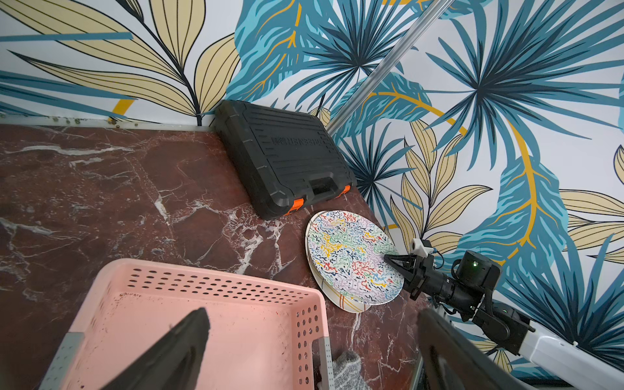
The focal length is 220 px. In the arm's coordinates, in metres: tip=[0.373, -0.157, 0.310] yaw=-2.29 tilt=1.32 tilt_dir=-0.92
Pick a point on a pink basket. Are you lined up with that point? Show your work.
Pink basket: at (267, 317)
Where the gripper would land if lowered vertically: (160, 386)
Error right in the image: about 0.127 m
Error up in the image: about 0.093 m
Image right, in the arm's axes = (cos(yaw), sin(yaw)) = (cos(-2.29), sin(-2.29)) = (-0.659, -0.752)
Image up, in the arm's axes = (-sin(yaw), cos(yaw)) = (0.752, -0.659)
Move = error right * image right + error up * image up = 0.127 * (-0.659, -0.752) + 0.093 * (0.752, -0.659) = (-0.014, -0.157) m
Target = tip + move = (0.373, -0.157) + (-0.014, -0.157) = (0.359, -0.314) m
Distance to move = sqrt((-0.014)^2 + (-0.157)^2) = 0.158 m
Lined up (within 0.02 m)? 0.158 >= 0.02, so no
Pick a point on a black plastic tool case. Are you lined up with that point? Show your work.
Black plastic tool case: at (287, 159)
Where the gripper would land if lowered vertically: (160, 386)
Error right in the image: about 0.086 m
Error up in the image: about 0.393 m
Image right, in the arm's axes = (cos(yaw), sin(yaw)) = (cos(-2.29), sin(-2.29)) = (-0.659, -0.752)
Image up, in the arm's axes = (-sin(yaw), cos(yaw)) = (0.752, -0.659)
Move = error right * image right + error up * image up = 0.086 * (-0.659, -0.752) + 0.393 * (0.752, -0.659) = (0.239, -0.324) m
Target = tip + move = (0.373, -0.157) + (0.239, -0.324) = (0.612, -0.481) m
Distance to move = sqrt(0.239^2 + (-0.324)^2) = 0.403 m
Lined up (within 0.02 m)? 0.403 >= 0.02, so no
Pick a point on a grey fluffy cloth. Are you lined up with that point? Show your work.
Grey fluffy cloth: at (347, 364)
Where the gripper would land if lowered vertically: (160, 386)
Error right in the image: about 0.281 m
Error up in the image: about 0.041 m
Image right, in the arm's axes = (cos(yaw), sin(yaw)) = (cos(-2.29), sin(-2.29)) = (-0.659, -0.752)
Image up, in the arm's axes = (-sin(yaw), cos(yaw)) = (0.752, -0.659)
Move = error right * image right + error up * image up = 0.281 * (-0.659, -0.752) + 0.041 * (0.752, -0.659) = (-0.154, -0.238) m
Target = tip + move = (0.373, -0.157) + (-0.154, -0.238) = (0.219, -0.395) m
Distance to move = sqrt((-0.154)^2 + (-0.238)^2) = 0.283 m
Lined up (within 0.02 m)? 0.283 >= 0.02, so no
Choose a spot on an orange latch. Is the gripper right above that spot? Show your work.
Orange latch: at (297, 203)
Where the gripper would land if lowered vertically: (160, 386)
Error right in the image: about 0.135 m
Error up in the image: about 0.299 m
Image right, in the arm's axes = (cos(yaw), sin(yaw)) = (cos(-2.29), sin(-2.29)) = (-0.659, -0.752)
Image up, in the arm's axes = (-sin(yaw), cos(yaw)) = (0.752, -0.659)
Move = error right * image right + error up * image up = 0.135 * (-0.659, -0.752) + 0.299 * (0.752, -0.659) = (0.136, -0.299) m
Target = tip + move = (0.373, -0.157) + (0.136, -0.299) = (0.509, -0.456) m
Distance to move = sqrt(0.136^2 + (-0.299)^2) = 0.328 m
Lined up (within 0.02 m)? 0.328 >= 0.02, so no
